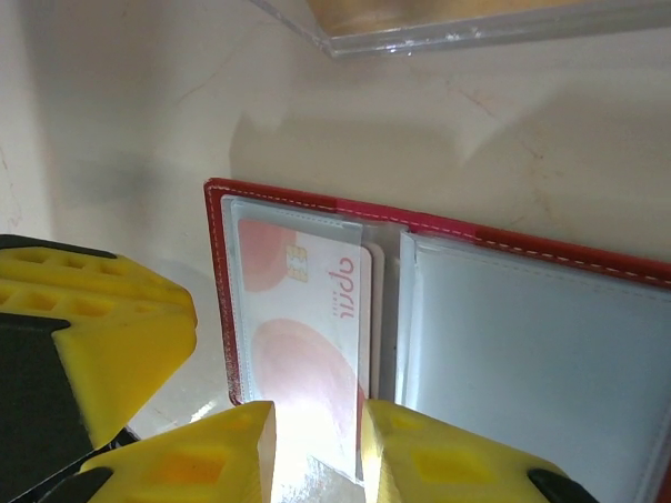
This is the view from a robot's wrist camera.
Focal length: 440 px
What's the lateral misalignment of the red cover located at <642, 271> relative to the jaws?
=> Right by 6.1 cm.
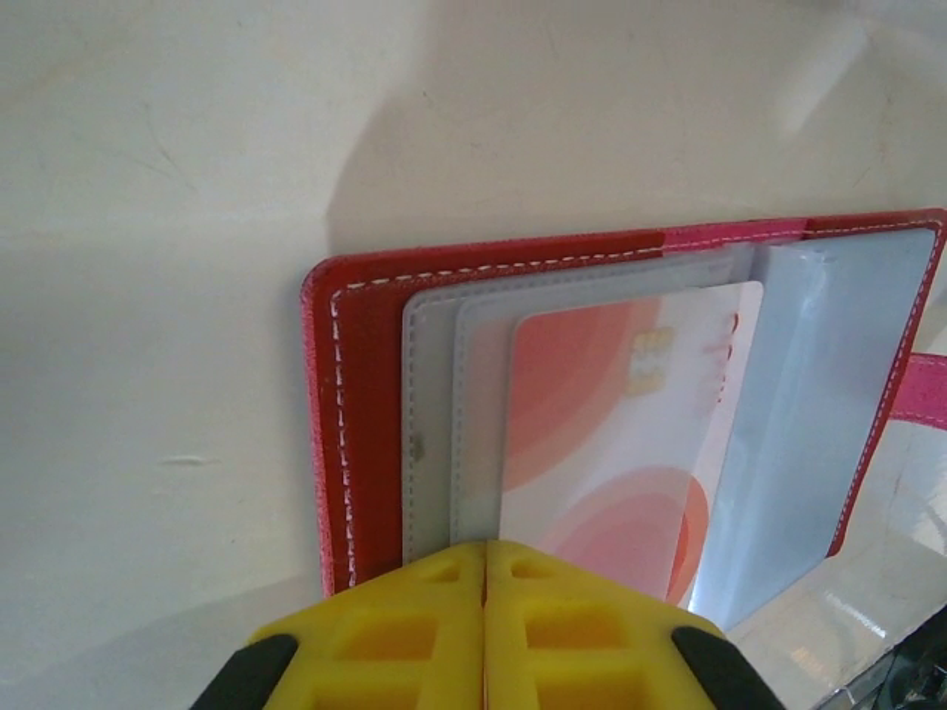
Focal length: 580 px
What's the lateral misalignment of the red stitched cover located at <357, 296> relative to the jaws?
=> Left by 1.5 cm.
